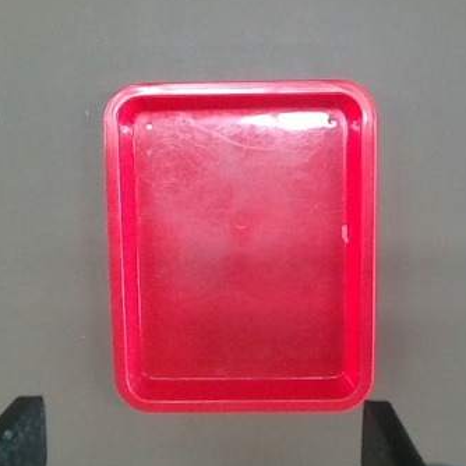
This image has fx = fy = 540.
the tray at pixel x=243, y=182 width: 266 millimetres
